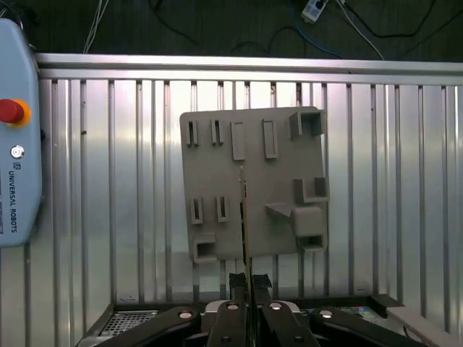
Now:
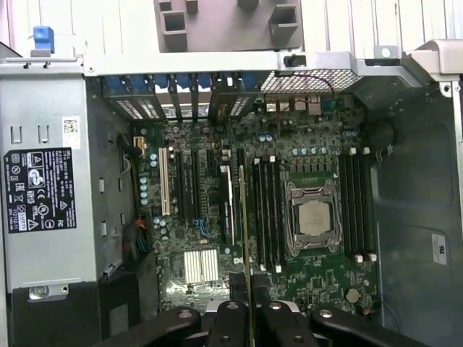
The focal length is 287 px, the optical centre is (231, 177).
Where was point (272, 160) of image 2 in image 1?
out of view
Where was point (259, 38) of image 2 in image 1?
[285, 244]
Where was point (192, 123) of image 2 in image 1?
hidden
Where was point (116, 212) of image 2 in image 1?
out of view
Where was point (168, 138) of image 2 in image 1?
out of view
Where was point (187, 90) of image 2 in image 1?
out of view
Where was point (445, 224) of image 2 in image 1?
out of view
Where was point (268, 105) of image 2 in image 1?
hidden
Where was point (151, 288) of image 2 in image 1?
out of view
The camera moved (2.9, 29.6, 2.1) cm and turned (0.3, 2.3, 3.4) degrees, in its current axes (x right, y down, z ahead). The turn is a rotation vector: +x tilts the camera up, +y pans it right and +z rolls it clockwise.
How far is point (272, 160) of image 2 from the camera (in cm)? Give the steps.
In image 1: out of view, so can't triangulate
Depth by eye ≈ 37.3 cm
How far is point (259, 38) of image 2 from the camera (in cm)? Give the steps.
In image 1: (285, 244)
Lens distortion: small
With the camera's turn undone = (285, 244) rotated by (-0.3, -2.3, -3.4) degrees = (277, 242)
Disparity in y = 242 - 38 = 204 px
Pixels from centre = 242 - 177 = 65 px
Depth = (focal length × move down - pixels from centre × move ahead) / disparity = (287 × 29.6 - 65 × 2.1) / 204 = (8495.2 - 136.5) / 204 = 8358.7 / 204 = 41.0 cm
